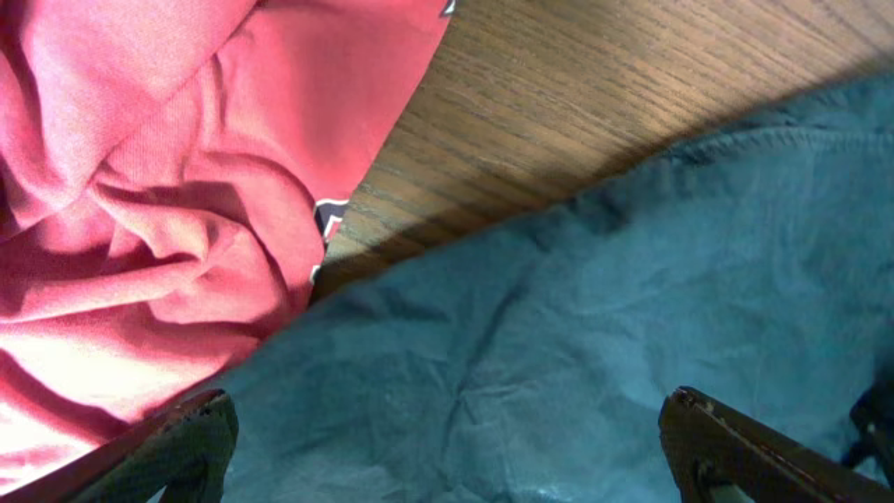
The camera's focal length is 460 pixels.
fingertips to the red cloth seen at <200, 112>	5.2 inches
